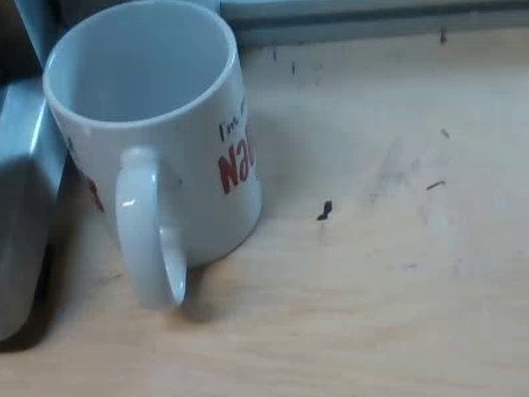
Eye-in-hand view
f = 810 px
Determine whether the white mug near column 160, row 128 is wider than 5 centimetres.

yes

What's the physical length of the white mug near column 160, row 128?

around 12.1 centimetres

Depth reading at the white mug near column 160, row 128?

around 31.5 centimetres

